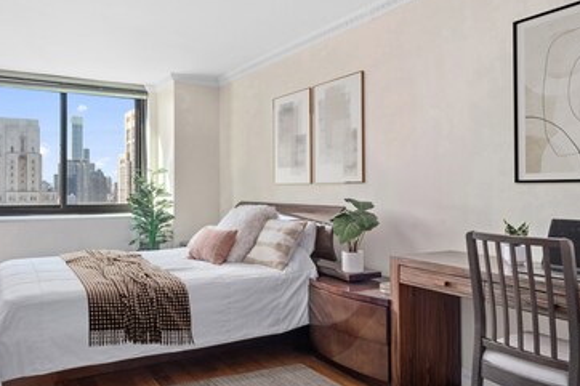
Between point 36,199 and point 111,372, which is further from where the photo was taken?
point 36,199

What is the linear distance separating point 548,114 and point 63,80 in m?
4.73

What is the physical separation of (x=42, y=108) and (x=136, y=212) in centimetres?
163

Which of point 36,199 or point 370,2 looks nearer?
point 370,2

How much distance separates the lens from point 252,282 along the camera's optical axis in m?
3.27

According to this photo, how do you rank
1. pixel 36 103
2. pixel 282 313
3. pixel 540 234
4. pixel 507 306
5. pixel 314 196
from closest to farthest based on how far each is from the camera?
pixel 507 306, pixel 540 234, pixel 282 313, pixel 314 196, pixel 36 103

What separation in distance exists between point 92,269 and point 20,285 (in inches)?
23.1

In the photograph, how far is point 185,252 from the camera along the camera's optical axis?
4.34 metres

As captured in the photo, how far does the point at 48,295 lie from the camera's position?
8.44ft

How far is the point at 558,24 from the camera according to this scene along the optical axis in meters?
2.56

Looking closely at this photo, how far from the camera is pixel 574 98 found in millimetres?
2515

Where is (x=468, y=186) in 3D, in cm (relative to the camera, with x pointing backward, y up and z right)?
(-295, 4, 99)

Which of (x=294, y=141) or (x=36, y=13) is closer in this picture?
(x=36, y=13)

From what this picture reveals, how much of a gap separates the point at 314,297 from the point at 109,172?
11.4 feet

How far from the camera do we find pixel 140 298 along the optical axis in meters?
2.82

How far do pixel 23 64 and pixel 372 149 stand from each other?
358 cm

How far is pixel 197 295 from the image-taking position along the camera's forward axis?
3.04 metres

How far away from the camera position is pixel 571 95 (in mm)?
2527

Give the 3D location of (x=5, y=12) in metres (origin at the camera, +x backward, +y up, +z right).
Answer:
(-3.31, 1.29, -2.02)

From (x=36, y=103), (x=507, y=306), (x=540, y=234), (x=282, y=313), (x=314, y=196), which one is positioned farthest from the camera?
(x=36, y=103)

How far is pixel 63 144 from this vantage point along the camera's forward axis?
5457mm

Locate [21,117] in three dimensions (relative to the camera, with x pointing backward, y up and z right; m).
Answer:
(-5.22, 0.84, -3.00)

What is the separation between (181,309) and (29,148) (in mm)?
3465
